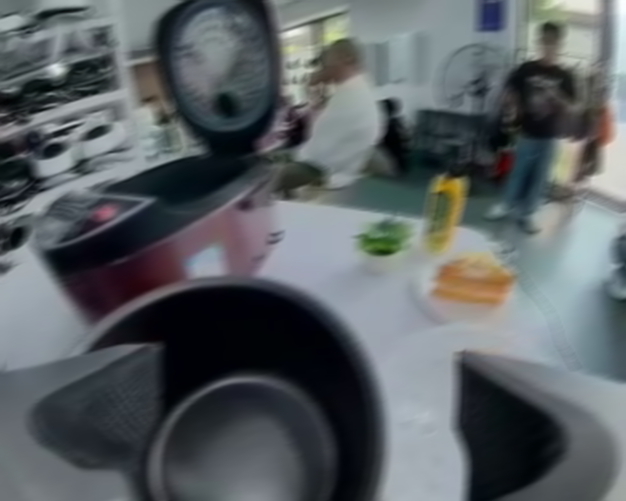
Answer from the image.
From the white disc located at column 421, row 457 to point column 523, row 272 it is 5.7 feet.
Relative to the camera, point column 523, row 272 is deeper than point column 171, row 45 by 3.4 feet.
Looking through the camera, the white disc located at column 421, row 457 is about 0.7 feet away.
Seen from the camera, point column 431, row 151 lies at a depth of 10.0 feet.
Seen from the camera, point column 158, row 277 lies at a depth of 0.8 feet.
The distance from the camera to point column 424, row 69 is 9.0 feet.
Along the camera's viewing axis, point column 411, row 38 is 8.0 feet out.
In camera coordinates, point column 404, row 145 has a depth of 8.4 feet.
